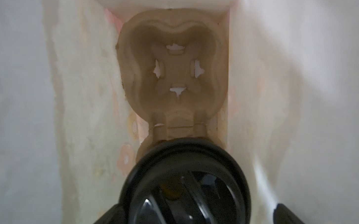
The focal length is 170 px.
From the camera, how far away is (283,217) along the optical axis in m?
0.077

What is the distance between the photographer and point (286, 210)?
77 mm

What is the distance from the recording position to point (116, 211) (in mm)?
80

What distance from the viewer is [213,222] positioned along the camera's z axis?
0.293ft

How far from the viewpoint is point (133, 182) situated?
0.317ft

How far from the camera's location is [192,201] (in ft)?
0.299

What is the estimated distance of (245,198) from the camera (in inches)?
3.80

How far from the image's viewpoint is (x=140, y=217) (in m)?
0.087
